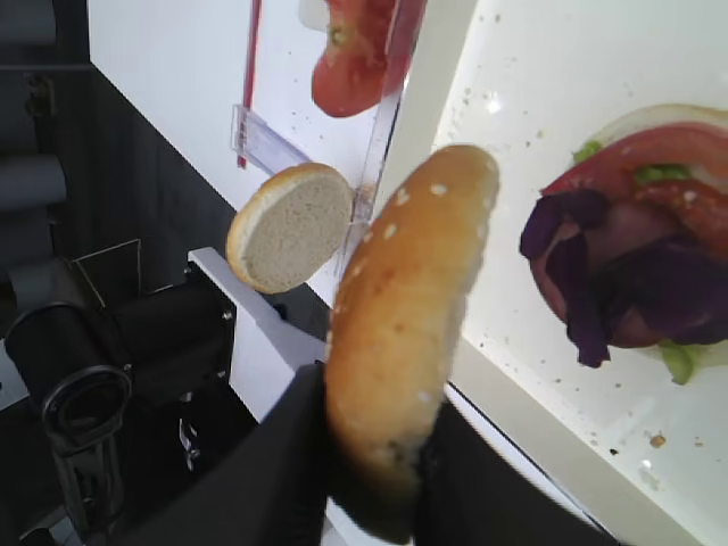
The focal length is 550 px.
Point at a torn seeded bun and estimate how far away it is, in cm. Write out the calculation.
Position in the image: (291, 226)
Endpoints: (243, 281), (338, 173)
Apparent span = sqrt((338 - 243)**2 + (281 - 173)**2) = 144 px
Actual span ~ 8.4 cm
Depth = focal length * actual span / apparent span = 550 * 8.4 / 144 = 32.1 cm
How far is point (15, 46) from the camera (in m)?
3.120
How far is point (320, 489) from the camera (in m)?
0.073
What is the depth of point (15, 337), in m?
0.415
